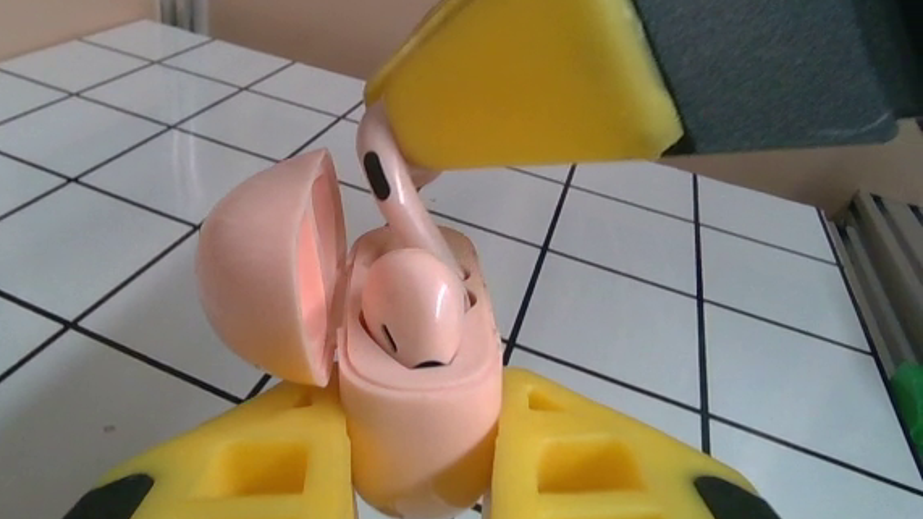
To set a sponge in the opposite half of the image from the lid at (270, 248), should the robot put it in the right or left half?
right
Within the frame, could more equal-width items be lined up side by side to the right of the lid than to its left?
yes
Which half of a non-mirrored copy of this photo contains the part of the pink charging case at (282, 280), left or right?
left
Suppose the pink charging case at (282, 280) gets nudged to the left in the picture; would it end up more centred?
no
